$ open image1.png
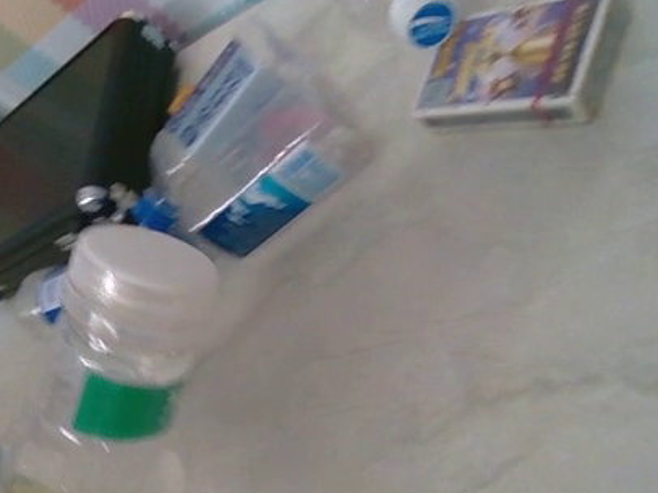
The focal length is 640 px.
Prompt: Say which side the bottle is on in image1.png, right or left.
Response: Left

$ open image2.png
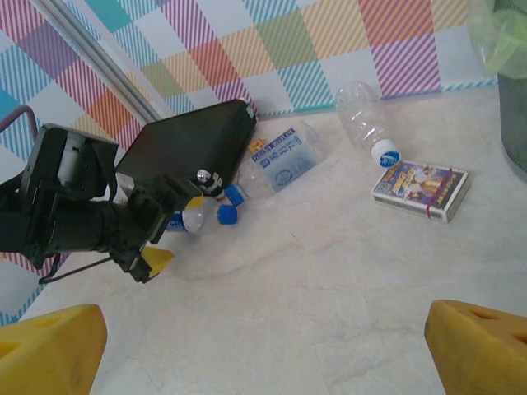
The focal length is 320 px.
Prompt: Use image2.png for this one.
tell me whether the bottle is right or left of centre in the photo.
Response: Right

